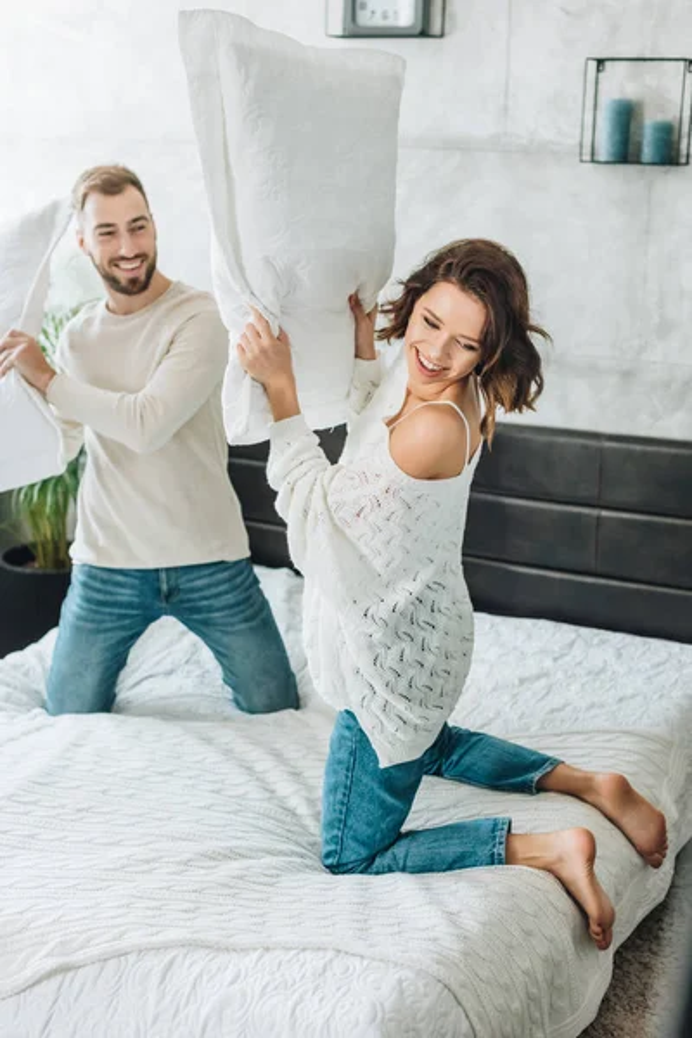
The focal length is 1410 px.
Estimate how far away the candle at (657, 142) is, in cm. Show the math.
Edge pixels: (657, 120), (657, 165)
Real span ≈ 9.6 cm
Apparent span = 165 - 120 = 45 px
Depth = focal length * real span / apparent span = 1410 * 9.6 / 45 = 300.8 cm
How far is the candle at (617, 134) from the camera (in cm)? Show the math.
Edge pixels: (620, 98), (613, 163)
Real span ≈ 14.0 cm
Apparent span = sqrt((620 - 613)^2 + (163 - 98)^2) = 65 px
Depth = focal length * real span / apparent span = 1410 * 14.0 / 65 = 303.7 cm
